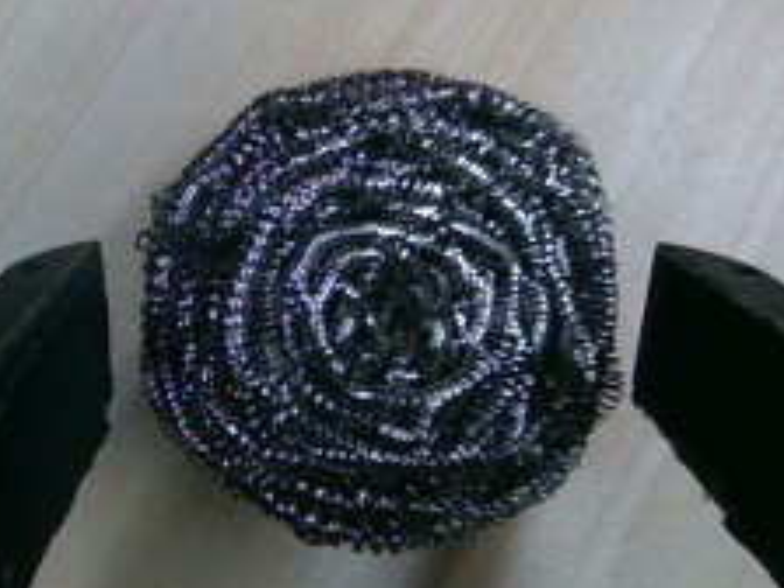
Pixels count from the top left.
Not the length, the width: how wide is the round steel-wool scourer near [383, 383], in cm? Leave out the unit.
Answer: 5.4
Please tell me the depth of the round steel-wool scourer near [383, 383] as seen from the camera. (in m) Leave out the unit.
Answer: 0.081
